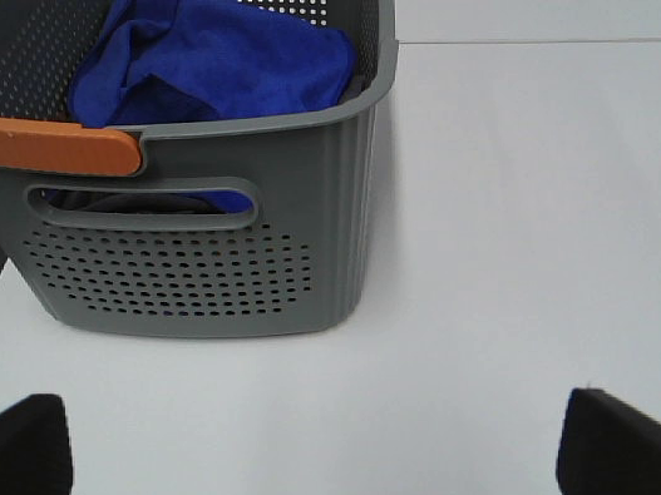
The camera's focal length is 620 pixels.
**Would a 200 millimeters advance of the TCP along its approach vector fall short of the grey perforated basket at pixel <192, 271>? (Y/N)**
Y.

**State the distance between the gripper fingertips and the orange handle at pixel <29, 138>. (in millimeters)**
~229 millimeters.

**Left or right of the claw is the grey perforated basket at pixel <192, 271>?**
Left.

